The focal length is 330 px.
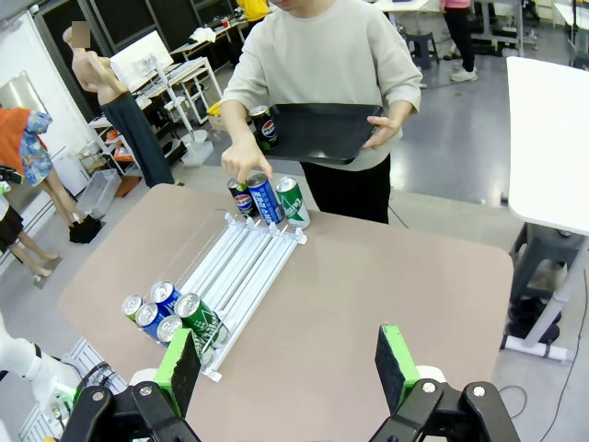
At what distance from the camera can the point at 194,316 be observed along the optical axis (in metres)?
0.542

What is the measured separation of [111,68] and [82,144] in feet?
7.031

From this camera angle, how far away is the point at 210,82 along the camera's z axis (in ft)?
14.468

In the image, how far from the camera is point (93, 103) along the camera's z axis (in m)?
3.621

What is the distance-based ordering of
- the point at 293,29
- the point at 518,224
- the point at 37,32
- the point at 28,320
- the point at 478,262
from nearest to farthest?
the point at 478,262, the point at 293,29, the point at 518,224, the point at 28,320, the point at 37,32

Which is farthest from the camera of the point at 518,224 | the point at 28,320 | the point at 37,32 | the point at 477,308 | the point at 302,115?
the point at 37,32

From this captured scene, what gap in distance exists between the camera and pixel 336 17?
67.6 centimetres

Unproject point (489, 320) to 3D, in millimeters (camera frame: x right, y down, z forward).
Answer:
(351, 168, 516)

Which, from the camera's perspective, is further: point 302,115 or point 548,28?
point 548,28

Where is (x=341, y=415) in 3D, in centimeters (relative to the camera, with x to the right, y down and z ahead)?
(7.7, 30.9, 48.5)

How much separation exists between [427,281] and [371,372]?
0.211 m

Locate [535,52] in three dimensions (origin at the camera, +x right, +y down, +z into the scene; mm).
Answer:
(3056, -2233, 3015)

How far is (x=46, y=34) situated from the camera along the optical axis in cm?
274.6

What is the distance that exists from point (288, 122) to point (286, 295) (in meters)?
0.468

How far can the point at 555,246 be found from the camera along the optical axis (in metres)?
1.048

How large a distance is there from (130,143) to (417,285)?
2.396m

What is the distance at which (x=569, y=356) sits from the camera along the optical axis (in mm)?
1062

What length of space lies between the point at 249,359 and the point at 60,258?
3105mm

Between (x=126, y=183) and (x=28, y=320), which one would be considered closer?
(x=28, y=320)

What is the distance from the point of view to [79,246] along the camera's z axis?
2.772 metres

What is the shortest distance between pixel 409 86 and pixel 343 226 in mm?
384

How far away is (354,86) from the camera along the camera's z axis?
767 mm
